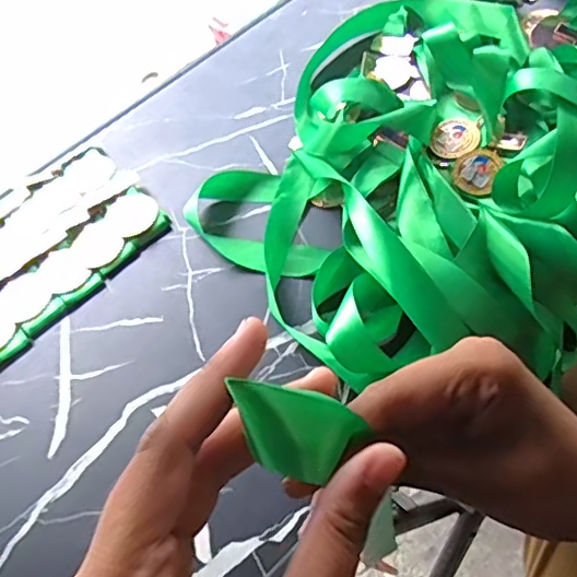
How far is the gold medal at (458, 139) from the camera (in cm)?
46.9
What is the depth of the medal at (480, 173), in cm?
45.1
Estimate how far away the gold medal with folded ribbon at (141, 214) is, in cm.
47.7
